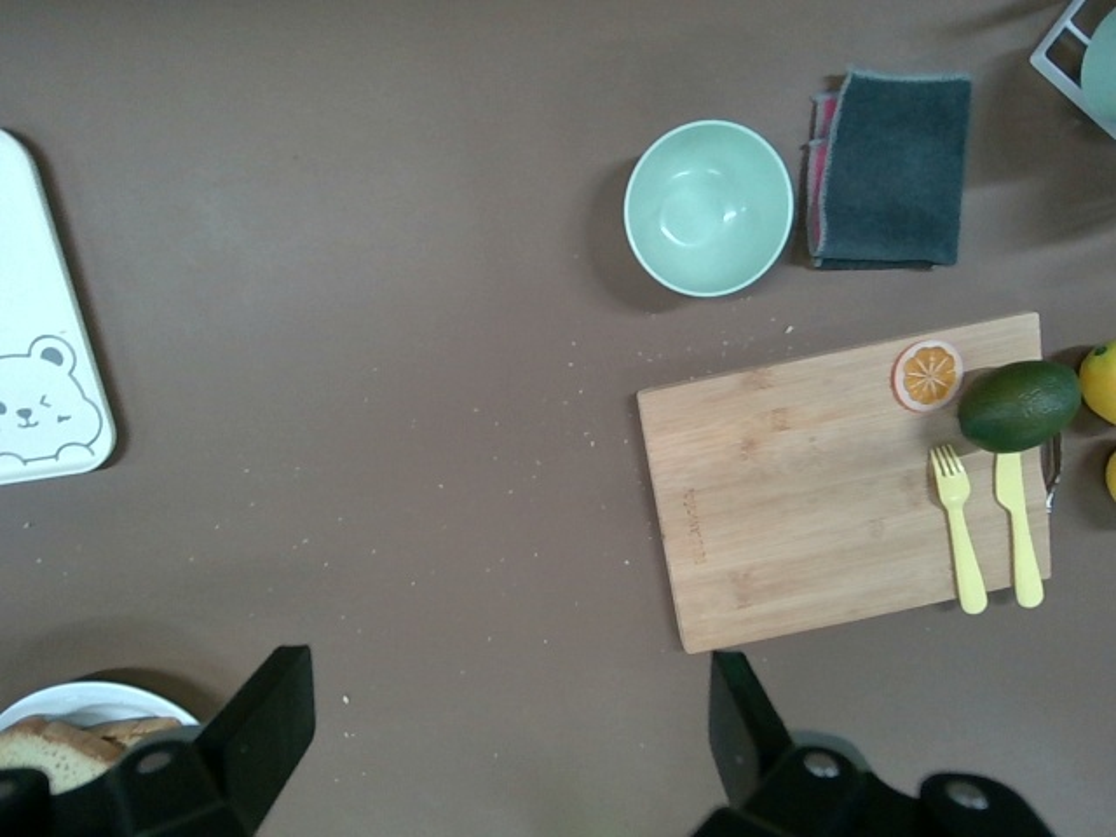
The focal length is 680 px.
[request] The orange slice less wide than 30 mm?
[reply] no
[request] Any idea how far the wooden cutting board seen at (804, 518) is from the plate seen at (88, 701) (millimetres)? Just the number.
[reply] 631
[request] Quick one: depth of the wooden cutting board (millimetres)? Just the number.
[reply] 567
